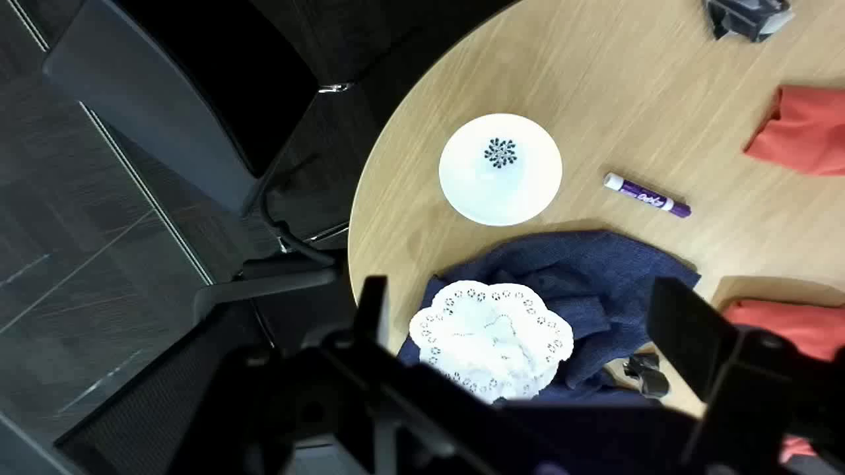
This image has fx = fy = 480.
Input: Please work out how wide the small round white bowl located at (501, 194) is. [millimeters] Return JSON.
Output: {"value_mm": 146}
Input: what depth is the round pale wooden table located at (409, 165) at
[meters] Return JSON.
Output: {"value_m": 0.662}
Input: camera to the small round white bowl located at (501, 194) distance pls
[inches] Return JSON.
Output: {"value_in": 25.3}
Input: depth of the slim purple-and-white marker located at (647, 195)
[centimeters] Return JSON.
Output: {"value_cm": 62.1}
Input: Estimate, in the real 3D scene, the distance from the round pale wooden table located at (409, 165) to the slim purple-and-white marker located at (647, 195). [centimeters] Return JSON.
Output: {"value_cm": 31.2}
